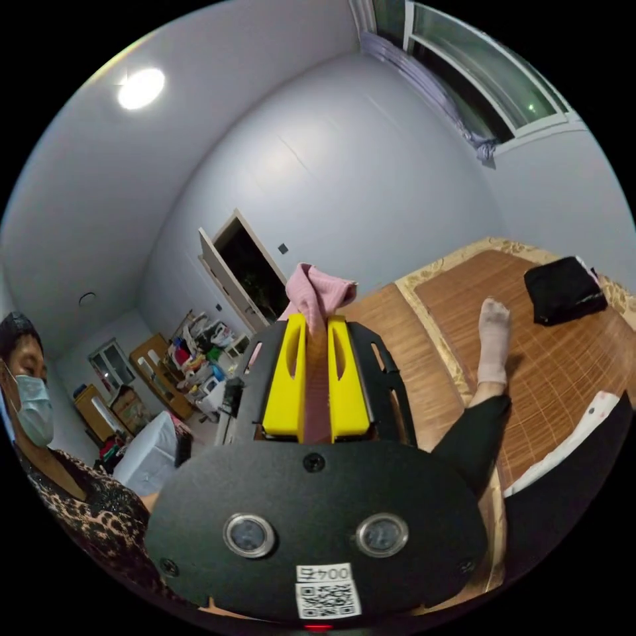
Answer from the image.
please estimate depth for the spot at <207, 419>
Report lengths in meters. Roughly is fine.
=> 3.2 m.
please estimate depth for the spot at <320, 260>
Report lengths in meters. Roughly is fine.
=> 2.2 m.
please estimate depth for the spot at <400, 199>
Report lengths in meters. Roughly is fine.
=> 1.7 m.
